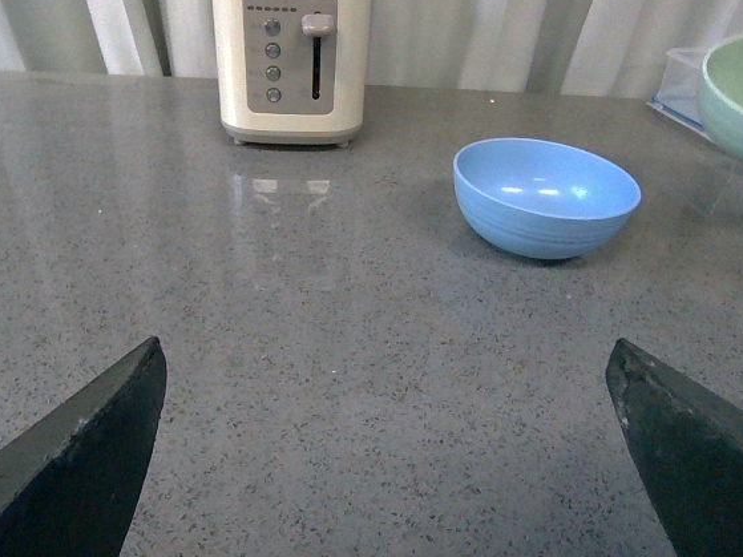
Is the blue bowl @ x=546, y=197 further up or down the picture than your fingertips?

The blue bowl @ x=546, y=197 is further up in the picture.

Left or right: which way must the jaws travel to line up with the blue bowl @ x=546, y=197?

The blue bowl @ x=546, y=197? right.

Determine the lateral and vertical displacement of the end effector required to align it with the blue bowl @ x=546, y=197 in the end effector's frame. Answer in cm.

The gripper should go 18.1 cm right and 12.6 cm down.

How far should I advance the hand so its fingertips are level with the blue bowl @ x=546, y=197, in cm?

34.5 cm or so.

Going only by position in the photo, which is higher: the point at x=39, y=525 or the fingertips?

In the photo, the fingertips appear higher than the point at x=39, y=525.

